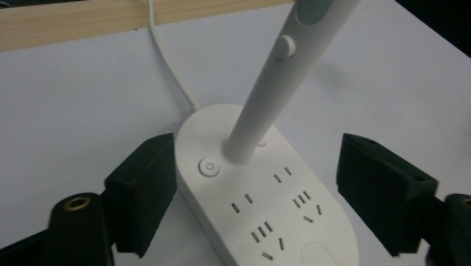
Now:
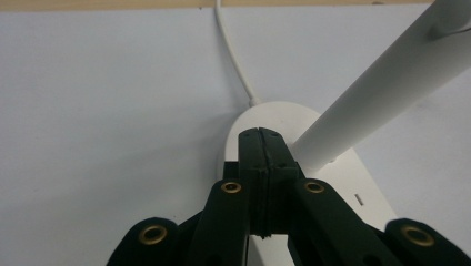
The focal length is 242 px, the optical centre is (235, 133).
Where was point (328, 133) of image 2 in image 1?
[245, 127]
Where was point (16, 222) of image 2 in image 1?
out of view
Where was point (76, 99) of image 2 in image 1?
[32, 134]
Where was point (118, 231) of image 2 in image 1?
hidden
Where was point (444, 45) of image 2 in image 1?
[286, 65]
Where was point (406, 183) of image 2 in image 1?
[331, 150]
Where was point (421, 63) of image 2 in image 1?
[279, 75]
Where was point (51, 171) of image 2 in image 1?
[23, 202]
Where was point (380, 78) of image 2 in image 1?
[262, 86]
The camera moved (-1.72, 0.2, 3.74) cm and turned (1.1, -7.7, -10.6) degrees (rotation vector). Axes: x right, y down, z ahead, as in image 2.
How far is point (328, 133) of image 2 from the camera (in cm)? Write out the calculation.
Match in image 1: (245, 127)
Lens distortion: small
With the camera's turn undone = (245, 127) rotated by (-1.1, 7.7, 10.6) degrees = (278, 137)
Parallax in x = 278 − 328 = -50 px
Pixels from centre = 278 − 235 = 43 px
Depth = (focal length × move right − pixels from centre × move ahead) ÷ parallax = (242 × (-1.72) − 43 × 3.74) ÷ (-50) = (-416.24 − 160.82) ÷ (-50) = -577.06 ÷ (-50) = 11.5 cm
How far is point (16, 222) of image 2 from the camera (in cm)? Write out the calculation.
Match in image 1: out of view, so can't triangulate
Depth ≈ 13.5 cm
